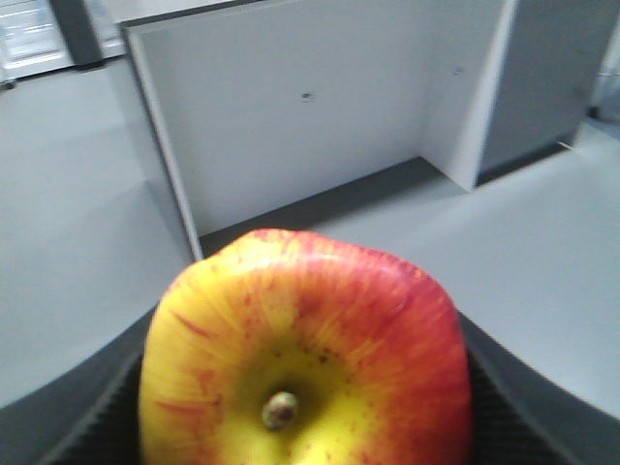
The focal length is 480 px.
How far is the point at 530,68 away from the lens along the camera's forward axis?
1728mm

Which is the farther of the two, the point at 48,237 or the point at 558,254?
the point at 48,237

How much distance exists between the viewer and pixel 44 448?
7.1 centimetres

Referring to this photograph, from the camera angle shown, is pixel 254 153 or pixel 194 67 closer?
pixel 194 67

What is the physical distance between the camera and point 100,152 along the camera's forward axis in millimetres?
2299

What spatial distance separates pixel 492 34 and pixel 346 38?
1.598 ft

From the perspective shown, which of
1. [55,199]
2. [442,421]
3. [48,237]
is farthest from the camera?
[55,199]

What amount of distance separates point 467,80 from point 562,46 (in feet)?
1.16

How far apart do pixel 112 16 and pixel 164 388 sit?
109.4 cm

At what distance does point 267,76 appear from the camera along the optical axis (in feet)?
5.09

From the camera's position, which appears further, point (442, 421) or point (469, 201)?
point (469, 201)

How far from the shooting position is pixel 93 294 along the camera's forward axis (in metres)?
1.65

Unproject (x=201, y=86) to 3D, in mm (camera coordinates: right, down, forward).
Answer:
(-313, -387, 1418)

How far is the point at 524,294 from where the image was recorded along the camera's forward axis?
61.80 inches

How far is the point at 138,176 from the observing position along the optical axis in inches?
84.30

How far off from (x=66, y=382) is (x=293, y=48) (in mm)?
1562

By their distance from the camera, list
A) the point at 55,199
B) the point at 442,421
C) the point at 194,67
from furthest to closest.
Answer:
the point at 55,199 > the point at 194,67 > the point at 442,421

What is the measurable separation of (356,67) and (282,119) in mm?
327

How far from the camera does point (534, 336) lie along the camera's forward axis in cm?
145.1

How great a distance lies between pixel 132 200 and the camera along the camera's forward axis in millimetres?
2021

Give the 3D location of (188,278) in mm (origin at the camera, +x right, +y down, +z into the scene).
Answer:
(-24, 12, 98)

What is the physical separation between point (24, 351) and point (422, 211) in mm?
1457

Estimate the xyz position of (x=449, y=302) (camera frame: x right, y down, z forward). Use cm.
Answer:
(3.0, 1.8, 10.1)
